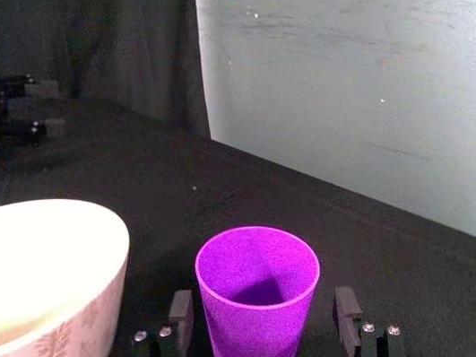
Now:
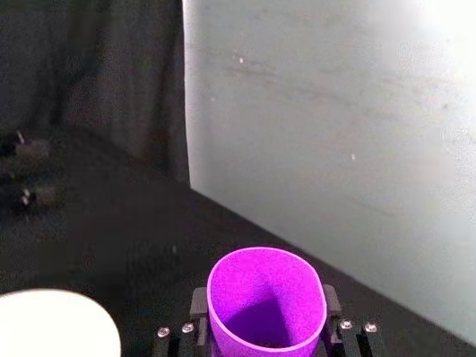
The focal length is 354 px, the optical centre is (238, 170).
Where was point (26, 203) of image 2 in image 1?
[35, 131]
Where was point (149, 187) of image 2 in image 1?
[167, 139]
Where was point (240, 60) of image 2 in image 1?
[255, 15]
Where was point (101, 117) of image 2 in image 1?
[119, 90]
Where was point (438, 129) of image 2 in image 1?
out of view
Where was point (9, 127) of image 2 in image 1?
[29, 102]
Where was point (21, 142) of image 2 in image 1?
[29, 81]
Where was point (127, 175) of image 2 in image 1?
[145, 132]
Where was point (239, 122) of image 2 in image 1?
[258, 82]
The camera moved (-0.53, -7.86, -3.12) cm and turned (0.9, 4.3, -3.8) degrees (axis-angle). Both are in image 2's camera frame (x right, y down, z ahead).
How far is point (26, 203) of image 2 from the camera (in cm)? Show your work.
In image 1: (35, 131)
Lens distortion: small
With the camera's turn undone = (35, 131) rotated by (-0.9, -4.3, 3.8) degrees = (2, 120)
Disparity in y = 120 - 203 = -83 px
Pixels from centre = 120 - 170 = -50 px
Depth = (focal length * move down - pixels from centre * move ahead) / disparity = (354 * (-7.86) - (-50) * (-3.12)) / (-83) = (-2782.44 - 156) / (-83) = -2938.44 / (-83) = 35.4 cm
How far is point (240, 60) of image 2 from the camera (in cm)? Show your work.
In image 1: (255, 15)
Lens distortion: small
With the camera's turn undone = (255, 15) rotated by (-0.9, -4.3, 3.8) degrees = (238, 22)
Disparity in y = 22 - 60 = -38 px
Pixels from centre = 22 - 170 = -148 px
Depth = (focal length * move down - pixels from centre * move ahead) / disparity = (354 * (-7.86) - (-148) * (-3.12)) / (-38) = (-2782.44 - 461.76) / (-38) = -3244.2 / (-38) = 85.4 cm
